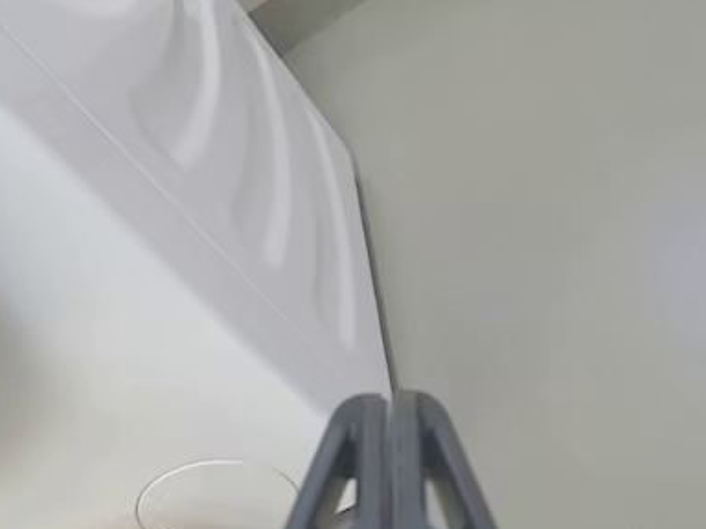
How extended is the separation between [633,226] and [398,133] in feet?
1.032

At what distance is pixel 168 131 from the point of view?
514mm

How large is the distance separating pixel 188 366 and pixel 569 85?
1.496 ft

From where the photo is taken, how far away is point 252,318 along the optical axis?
1.634ft

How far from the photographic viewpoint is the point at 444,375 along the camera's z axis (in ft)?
2.108

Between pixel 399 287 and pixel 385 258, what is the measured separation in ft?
0.150

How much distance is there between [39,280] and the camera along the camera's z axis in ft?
1.457

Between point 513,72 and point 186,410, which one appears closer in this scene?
point 186,410

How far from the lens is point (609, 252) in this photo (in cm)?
63.0

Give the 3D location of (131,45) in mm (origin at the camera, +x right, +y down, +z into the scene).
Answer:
(-128, -128, 522)

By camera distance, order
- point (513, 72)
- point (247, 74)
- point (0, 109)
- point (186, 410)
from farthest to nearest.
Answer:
1. point (513, 72)
2. point (247, 74)
3. point (186, 410)
4. point (0, 109)

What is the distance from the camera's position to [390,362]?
0.680m

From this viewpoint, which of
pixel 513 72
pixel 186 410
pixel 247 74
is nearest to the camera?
pixel 186 410

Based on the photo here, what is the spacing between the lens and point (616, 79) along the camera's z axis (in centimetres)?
74.7

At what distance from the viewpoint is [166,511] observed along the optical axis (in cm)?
57.5

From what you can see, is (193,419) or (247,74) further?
(247,74)

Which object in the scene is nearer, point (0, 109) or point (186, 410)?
point (0, 109)

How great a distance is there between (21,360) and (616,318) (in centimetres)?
37.0

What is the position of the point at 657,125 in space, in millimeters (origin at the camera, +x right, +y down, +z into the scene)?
(237, -107, 685)

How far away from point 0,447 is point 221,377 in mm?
142

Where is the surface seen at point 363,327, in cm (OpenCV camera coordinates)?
(0.9, 4.6, 64.6)

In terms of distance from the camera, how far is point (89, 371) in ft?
1.599

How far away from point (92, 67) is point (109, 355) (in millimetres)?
154
